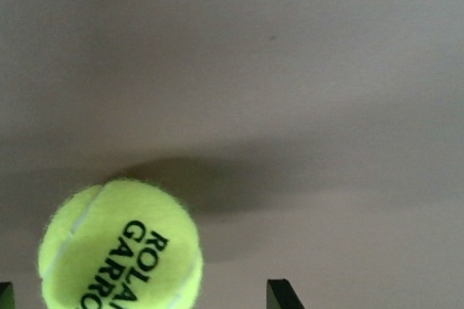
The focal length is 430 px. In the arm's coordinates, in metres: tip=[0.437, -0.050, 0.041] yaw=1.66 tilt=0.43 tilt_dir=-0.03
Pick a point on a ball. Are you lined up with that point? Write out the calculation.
Ball: pixel (120, 263)
Where the gripper would land: (141, 289)
Offset right in the picture: about -0.008 m
Offset up in the picture: about 0.013 m
Picture right, in the arm's axes = (cos(yaw), sin(yaw)) = (cos(1.66), sin(1.66)) = (-0.089, 0.996)
Picture up, in the arm's axes = (-sin(yaw), cos(yaw)) = (-0.996, -0.089)
Move = offset right * picture right + offset up * picture up = -0.008 * (-0.089, 0.996) + 0.013 * (-0.996, -0.089) = (-0.012, -0.009) m
Goal = tip + move = (0.437, -0.050) + (-0.012, -0.009) = (0.425, -0.059) m
Length of the move = sqrt((-0.012)^2 + (-0.009)^2) = 0.015 m
Lined up (within 0.02 m)? 0.015 < 0.02, so yes
